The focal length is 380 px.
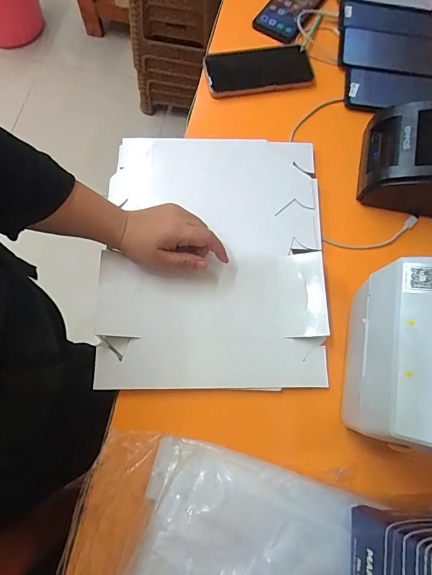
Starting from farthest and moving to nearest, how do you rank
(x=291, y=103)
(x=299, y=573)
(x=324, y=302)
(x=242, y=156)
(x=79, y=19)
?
(x=79, y=19) > (x=291, y=103) > (x=242, y=156) > (x=324, y=302) > (x=299, y=573)

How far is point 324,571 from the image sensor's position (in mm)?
368

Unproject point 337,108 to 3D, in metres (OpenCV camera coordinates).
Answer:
(0.189, -0.278, 0.581)

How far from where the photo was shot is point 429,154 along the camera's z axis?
0.488 meters

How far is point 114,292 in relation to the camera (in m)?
0.466

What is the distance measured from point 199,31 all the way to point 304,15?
2.519 feet

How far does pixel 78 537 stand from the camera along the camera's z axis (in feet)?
1.257

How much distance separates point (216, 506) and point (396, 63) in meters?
0.665

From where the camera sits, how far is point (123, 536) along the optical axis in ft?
1.265

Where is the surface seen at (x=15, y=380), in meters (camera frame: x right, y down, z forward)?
(-0.236, 0.109, 0.442)

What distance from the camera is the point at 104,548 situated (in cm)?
38.2

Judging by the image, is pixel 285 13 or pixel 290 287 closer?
pixel 290 287

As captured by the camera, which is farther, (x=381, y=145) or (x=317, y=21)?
(x=317, y=21)

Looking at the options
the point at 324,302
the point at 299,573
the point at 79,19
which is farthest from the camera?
the point at 79,19

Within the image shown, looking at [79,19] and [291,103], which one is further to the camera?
[79,19]

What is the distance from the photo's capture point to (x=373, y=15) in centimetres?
62.1

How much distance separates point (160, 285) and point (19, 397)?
0.689ft

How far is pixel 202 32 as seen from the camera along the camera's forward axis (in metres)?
1.235

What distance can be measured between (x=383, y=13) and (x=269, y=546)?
0.784 metres

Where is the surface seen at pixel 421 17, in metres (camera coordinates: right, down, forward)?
(0.340, -0.448, 0.617)

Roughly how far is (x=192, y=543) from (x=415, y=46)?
0.748m

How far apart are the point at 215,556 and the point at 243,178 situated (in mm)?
452

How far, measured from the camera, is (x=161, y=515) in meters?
0.392
